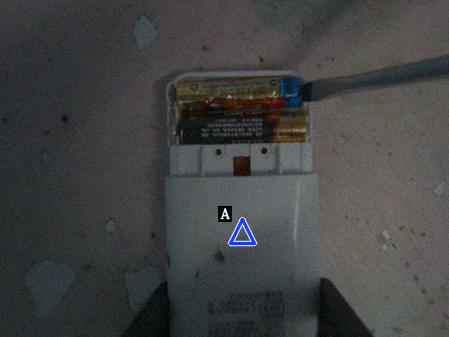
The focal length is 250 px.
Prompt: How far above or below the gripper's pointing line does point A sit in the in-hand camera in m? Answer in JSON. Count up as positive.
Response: {"up_m": 0.028}

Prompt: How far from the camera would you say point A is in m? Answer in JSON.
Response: {"value_m": 0.082}

